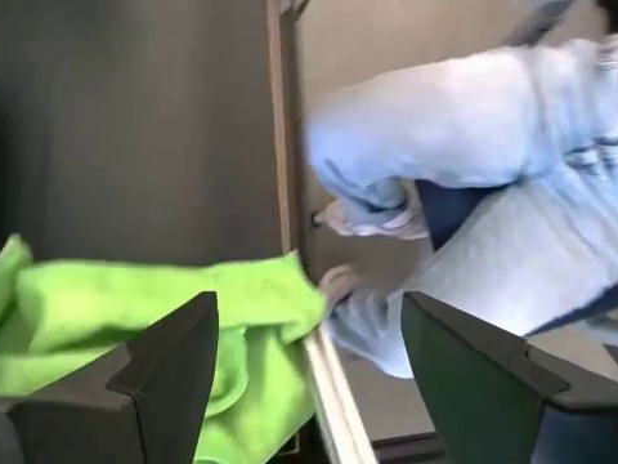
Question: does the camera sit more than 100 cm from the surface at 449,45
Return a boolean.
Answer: True

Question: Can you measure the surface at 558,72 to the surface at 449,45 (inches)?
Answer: About 39 in.

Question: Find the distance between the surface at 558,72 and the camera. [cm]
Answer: Its depth is about 64 cm.

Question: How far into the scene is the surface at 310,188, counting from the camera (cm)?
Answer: Around 34 cm.

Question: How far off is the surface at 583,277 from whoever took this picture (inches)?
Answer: It's about 25 in away.

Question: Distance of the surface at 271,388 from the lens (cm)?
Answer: 28 cm from the camera.

